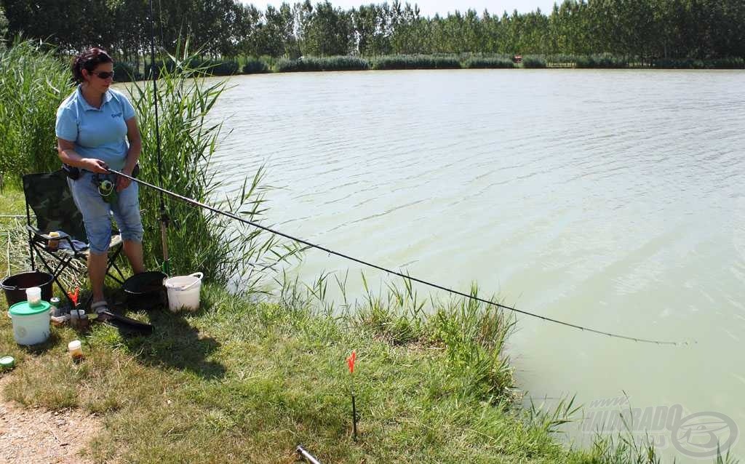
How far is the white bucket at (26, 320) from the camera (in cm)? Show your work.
Endpoints: (27, 301), (27, 346)
Physical size: about 26.5 cm
Size in the image = 346 - 301 = 45 px
Focal length: about 610 px
Depth = focal length * physical size / size in the image = 610 * 26.5 / 45 = 359.2 cm
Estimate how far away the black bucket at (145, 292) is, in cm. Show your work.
Endpoints: (123, 290), (165, 290)
Physical size: about 28.7 cm
Size in the image = 165 - 123 = 42 px
Depth = focal length * physical size / size in the image = 610 * 28.7 / 42 = 416.8 cm
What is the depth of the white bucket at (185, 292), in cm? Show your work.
Endpoints: (194, 272), (194, 311)
Physical size: about 25.8 cm
Size in the image = 311 - 272 = 39 px
Depth = focal length * physical size / size in the image = 610 * 25.8 / 39 = 403.5 cm
